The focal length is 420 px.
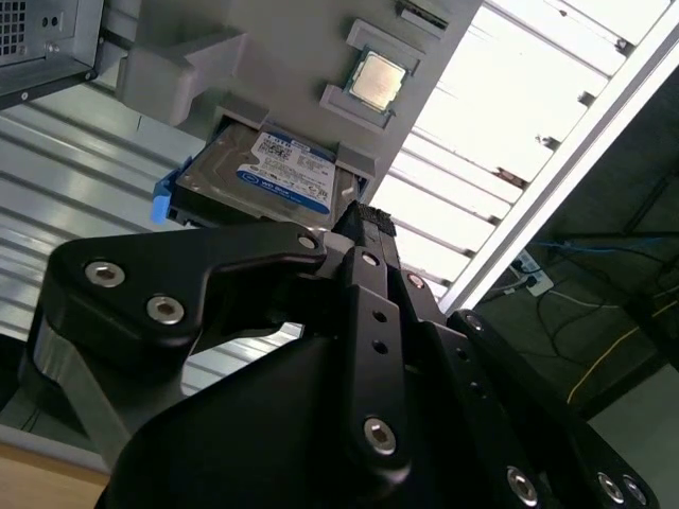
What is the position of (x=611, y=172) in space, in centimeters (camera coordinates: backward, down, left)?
(-118.8, -22.6, -78.1)

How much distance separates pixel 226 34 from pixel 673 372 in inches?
74.66

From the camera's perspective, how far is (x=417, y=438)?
7.8 cm

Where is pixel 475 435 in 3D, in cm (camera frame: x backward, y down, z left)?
(-7.4, 3.2, -2.4)

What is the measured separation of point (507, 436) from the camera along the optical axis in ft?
0.254

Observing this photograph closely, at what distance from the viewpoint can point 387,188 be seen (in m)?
0.372

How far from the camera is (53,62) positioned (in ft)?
0.948

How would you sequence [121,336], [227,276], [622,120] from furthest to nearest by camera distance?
[622,120], [227,276], [121,336]

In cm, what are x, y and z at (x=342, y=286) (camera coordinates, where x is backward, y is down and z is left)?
(-11.0, 0.9, -0.1)

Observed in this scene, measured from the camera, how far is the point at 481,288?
424mm

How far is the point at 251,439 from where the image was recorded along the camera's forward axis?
0.064 m

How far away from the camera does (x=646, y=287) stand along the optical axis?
1.380 meters

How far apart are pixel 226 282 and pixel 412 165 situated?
0.955ft

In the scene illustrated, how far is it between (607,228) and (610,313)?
365 mm

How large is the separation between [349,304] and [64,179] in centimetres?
38.7

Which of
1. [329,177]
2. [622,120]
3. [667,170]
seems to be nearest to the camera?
[329,177]

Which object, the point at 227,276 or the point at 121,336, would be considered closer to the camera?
the point at 121,336

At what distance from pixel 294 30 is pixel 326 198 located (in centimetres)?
13.3

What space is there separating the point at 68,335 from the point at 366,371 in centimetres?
5.3

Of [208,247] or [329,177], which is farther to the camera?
[329,177]

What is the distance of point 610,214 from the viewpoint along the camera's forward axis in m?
1.249

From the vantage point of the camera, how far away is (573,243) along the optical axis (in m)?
1.291

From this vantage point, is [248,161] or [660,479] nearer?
[248,161]
